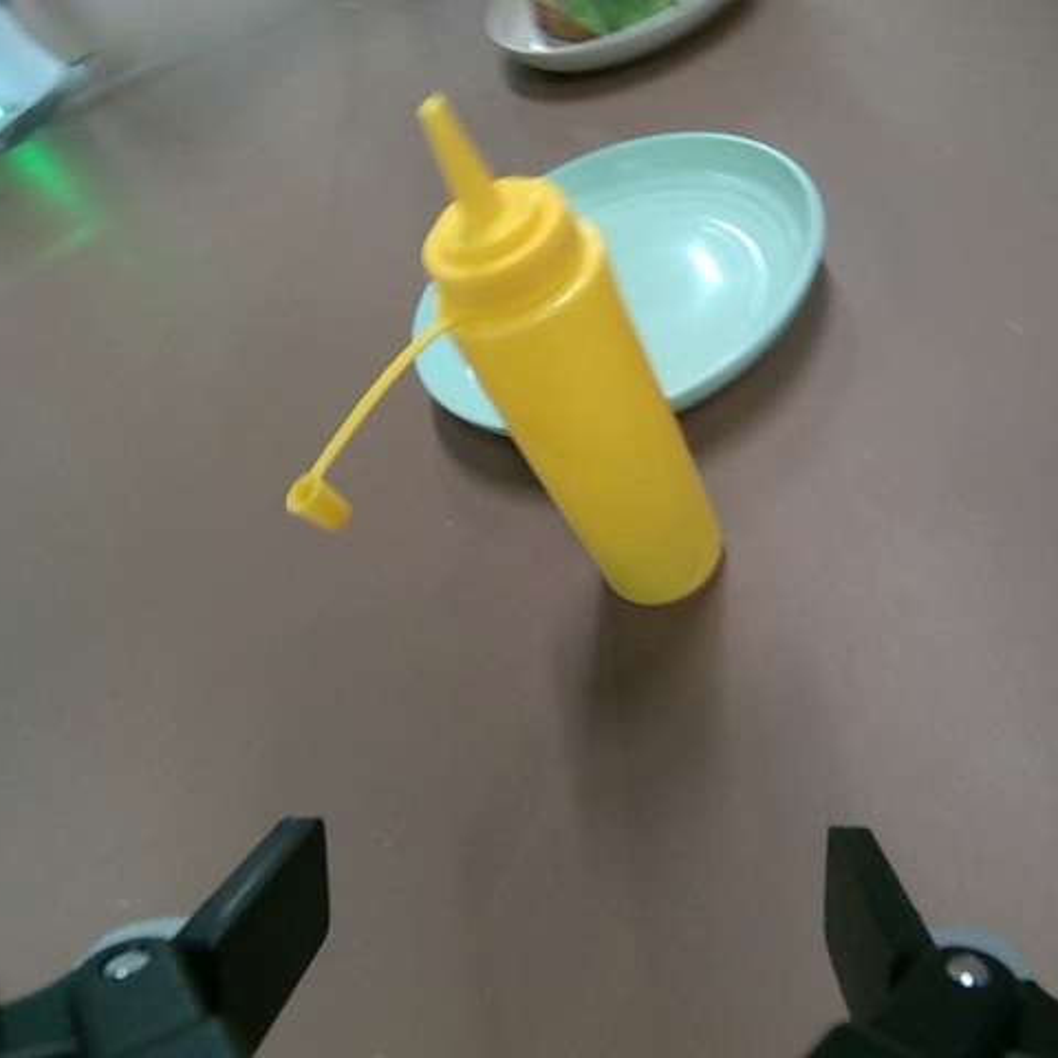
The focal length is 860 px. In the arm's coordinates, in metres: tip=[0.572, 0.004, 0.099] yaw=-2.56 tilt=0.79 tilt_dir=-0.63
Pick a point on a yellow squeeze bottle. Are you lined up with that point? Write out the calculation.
Yellow squeeze bottle: pixel (519, 265)
Spot straight below the gripper: (715, 927)
Offset right in the image: about 0.001 m
Offset up in the image: about 0.118 m
Image right, in the arm's axes = (cos(yaw), sin(yaw)) = (cos(-2.56), sin(-2.56)) = (-0.836, -0.549)
Image up, in the arm's axes = (-sin(yaw), cos(yaw)) = (0.549, -0.836)
Move = offset right * image right + offset up * image up = 0.001 * (-0.836, -0.549) + 0.118 * (0.549, -0.836) = (0.064, -0.099) m
Goal = tip + move = (0.572, 0.004) + (0.064, -0.099) = (0.636, -0.095) m
Distance to move = sqrt(0.064^2 + (-0.099)^2) = 0.118 m
Lined up (within 0.02 m)? 0.118 >= 0.02, so no
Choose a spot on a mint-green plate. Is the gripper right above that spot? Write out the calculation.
Mint-green plate: pixel (710, 219)
Spot straight below the gripper: (715, 927)
Offset right in the image: about 0.020 m
Offset up in the image: about 0.318 m
Image right, in the arm's axes = (cos(yaw), sin(yaw)) = (cos(-2.56), sin(-2.56)) = (-0.836, -0.549)
Image up, in the arm's axes = (-sin(yaw), cos(yaw)) = (0.549, -0.836)
Move = offset right * image right + offset up * image up = 0.020 * (-0.836, -0.549) + 0.318 * (0.549, -0.836) = (0.158, -0.277) m
Goal = tip + move = (0.572, 0.004) + (0.158, -0.277) = (0.730, -0.273) m
Distance to move = sqrt(0.158^2 + (-0.277)^2) = 0.319 m
Lined up (within 0.02 m)? 0.319 >= 0.02, so no
